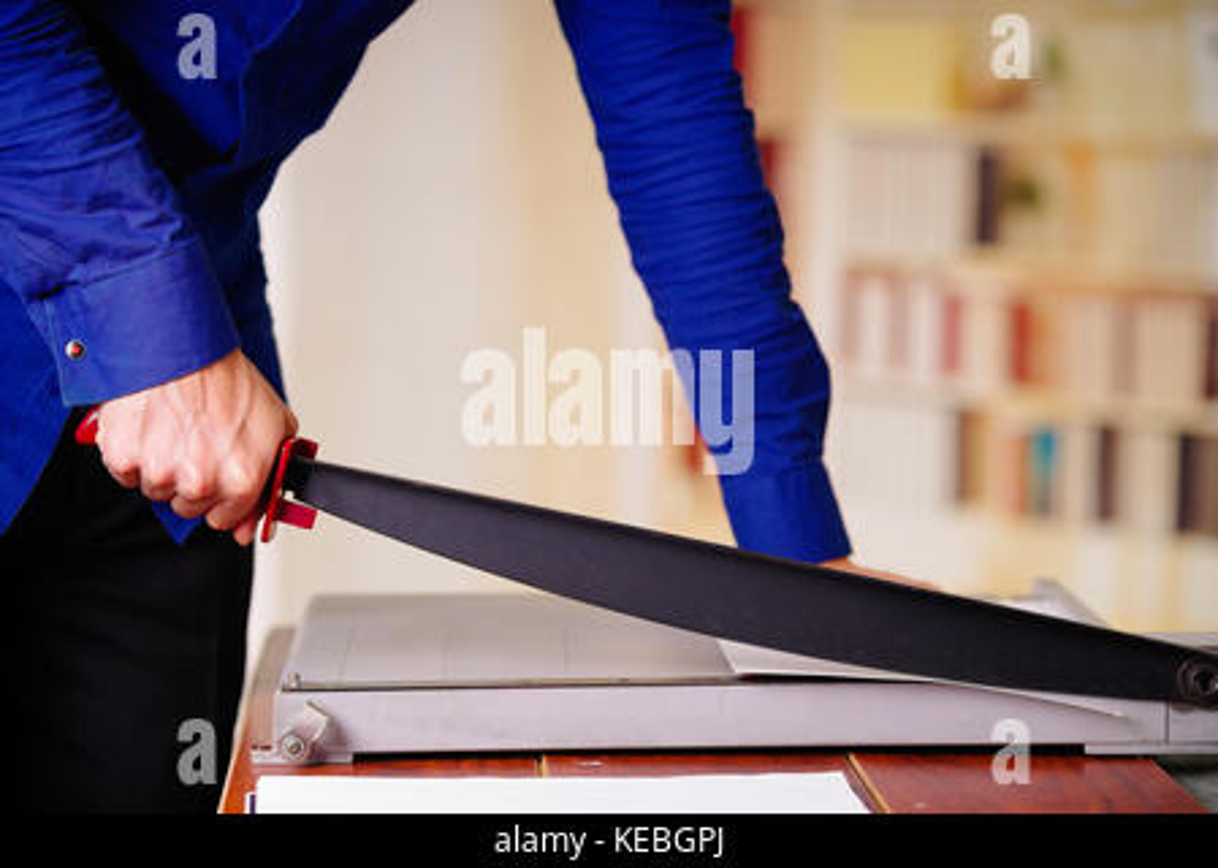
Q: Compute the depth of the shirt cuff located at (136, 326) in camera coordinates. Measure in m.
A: 1.278
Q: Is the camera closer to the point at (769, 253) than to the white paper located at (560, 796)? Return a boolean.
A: False
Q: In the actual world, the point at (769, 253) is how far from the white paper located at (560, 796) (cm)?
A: 47.5
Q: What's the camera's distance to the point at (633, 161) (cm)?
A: 155.0
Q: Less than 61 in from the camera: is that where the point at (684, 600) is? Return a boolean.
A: True
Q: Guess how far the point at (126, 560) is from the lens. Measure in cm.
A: 154.5
